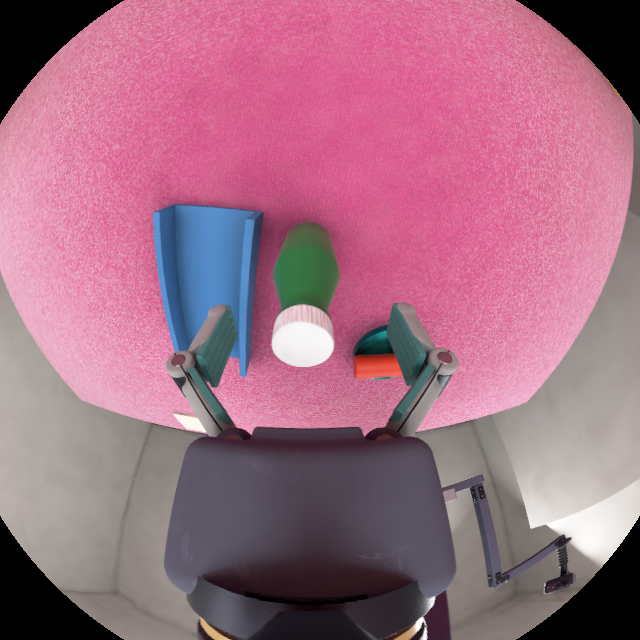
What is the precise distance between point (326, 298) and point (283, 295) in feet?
0.092

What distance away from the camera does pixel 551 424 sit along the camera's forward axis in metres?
0.946

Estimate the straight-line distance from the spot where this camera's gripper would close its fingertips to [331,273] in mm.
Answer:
45

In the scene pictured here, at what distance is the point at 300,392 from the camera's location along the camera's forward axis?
1.423 ft

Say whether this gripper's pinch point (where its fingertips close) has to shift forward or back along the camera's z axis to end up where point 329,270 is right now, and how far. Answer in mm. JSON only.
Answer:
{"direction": "forward", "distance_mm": 26}

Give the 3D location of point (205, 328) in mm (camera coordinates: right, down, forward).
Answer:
(-60, 4, 108)

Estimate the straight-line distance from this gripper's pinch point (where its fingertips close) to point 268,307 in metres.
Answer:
0.185

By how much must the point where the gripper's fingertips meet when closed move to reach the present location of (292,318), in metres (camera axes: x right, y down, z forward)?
(-0.009, 0.000, -0.022)

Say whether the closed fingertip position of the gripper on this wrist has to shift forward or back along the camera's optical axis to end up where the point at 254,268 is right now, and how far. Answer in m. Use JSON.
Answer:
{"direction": "forward", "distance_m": 0.117}

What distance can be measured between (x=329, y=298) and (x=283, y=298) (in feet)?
0.102

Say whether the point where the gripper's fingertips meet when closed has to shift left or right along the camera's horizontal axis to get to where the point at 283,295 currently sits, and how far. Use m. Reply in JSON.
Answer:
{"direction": "left", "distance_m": 0.019}

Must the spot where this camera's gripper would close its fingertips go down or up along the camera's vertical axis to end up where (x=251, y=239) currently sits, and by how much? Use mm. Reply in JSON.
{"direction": "up", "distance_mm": 78}

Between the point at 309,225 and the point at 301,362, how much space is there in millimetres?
154

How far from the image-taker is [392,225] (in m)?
0.241

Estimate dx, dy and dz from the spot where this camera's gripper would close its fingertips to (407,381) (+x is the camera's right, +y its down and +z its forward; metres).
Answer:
(0.050, 0.032, -0.029)

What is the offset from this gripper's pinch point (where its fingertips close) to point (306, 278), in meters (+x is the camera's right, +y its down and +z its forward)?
(-0.004, -0.026, 0.009)

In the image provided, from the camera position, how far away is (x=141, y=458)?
1867mm

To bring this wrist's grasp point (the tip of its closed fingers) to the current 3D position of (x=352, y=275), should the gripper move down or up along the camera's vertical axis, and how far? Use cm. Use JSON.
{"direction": "up", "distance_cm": 5.6}

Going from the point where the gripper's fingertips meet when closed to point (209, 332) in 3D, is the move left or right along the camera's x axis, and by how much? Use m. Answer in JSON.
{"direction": "left", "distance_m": 0.051}

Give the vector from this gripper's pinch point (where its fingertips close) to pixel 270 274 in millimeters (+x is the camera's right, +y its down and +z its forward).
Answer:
(-57, -57, 141)
